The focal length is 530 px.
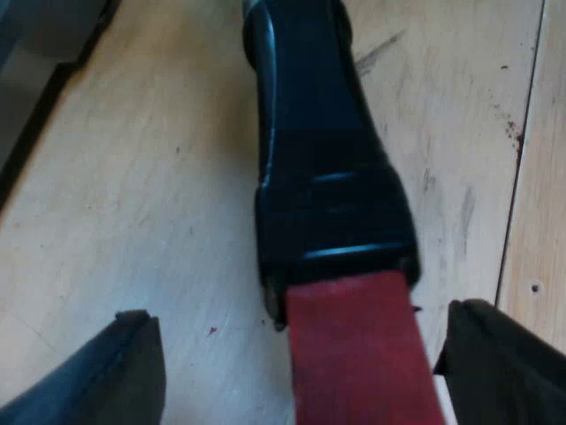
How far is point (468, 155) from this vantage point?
11.15 inches

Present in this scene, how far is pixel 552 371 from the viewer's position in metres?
0.085

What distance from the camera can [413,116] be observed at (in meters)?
0.294

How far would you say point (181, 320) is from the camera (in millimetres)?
252

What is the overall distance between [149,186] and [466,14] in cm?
21.0

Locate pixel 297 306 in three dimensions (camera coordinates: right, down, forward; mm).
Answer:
(1, 14, 93)

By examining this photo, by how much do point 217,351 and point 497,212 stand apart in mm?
153

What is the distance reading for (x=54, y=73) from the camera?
28.8 cm

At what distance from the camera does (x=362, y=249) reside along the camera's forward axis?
93 millimetres

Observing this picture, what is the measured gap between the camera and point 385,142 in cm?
28.8

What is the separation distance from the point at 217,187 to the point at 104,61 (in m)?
0.108

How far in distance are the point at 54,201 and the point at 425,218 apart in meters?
0.190

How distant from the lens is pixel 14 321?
0.831 ft

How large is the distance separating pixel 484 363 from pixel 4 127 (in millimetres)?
247

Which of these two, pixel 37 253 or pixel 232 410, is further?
pixel 37 253

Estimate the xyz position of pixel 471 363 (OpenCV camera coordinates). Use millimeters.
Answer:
(35, 27, 105)

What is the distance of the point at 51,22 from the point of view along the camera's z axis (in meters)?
0.275

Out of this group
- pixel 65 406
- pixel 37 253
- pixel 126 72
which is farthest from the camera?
pixel 126 72

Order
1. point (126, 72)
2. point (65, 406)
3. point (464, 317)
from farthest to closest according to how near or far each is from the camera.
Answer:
point (126, 72) > point (464, 317) > point (65, 406)

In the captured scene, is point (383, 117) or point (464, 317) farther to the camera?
point (383, 117)

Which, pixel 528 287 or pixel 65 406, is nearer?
pixel 65 406

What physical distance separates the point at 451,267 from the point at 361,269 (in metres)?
0.178

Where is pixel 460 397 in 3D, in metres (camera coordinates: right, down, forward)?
(0.035, 0.036, 0.112)
